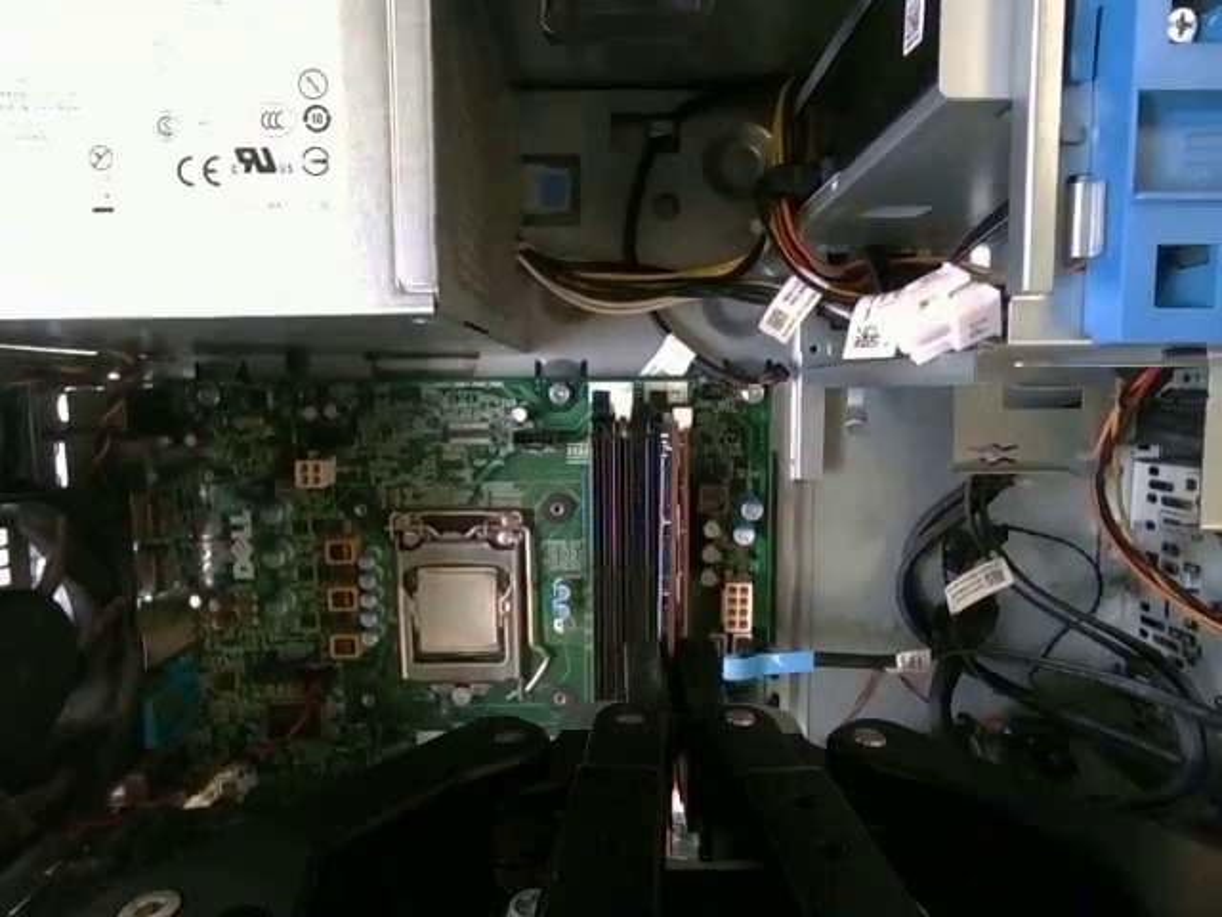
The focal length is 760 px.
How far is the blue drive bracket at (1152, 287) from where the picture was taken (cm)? Looks like 12.8 centimeters.
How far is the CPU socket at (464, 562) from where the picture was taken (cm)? Looks like 28.5 centimeters.
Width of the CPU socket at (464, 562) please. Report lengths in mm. Something like 49 millimeters.
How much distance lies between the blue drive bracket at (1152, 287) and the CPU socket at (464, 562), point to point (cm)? Estimated: 22.6 centimeters.
